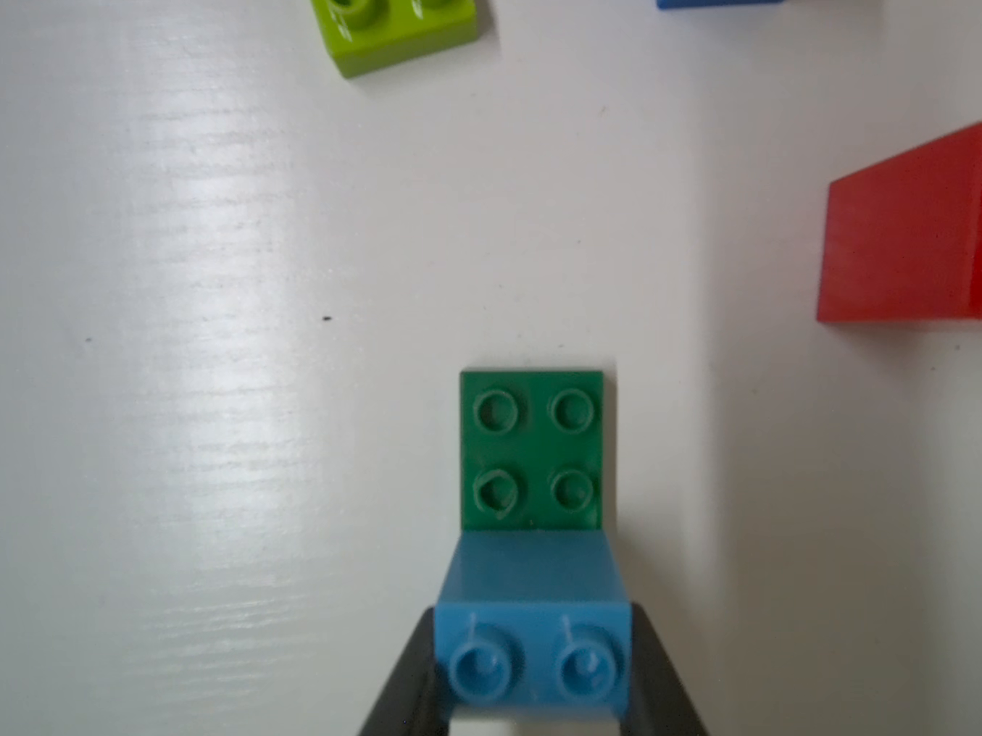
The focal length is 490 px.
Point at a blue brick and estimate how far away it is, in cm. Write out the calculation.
Pixel: (533, 611)
Endpoints: (434, 624), (630, 624)
Span in pixels = 630 - 434 = 196 px
Real span ≈ 3.0 cm
Distance from the camera = focal length * real span / span in pixels = 490 * 3.0 / 196 = 7.5 cm
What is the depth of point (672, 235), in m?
0.113
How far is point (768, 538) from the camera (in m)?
0.122
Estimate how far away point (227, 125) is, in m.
0.103
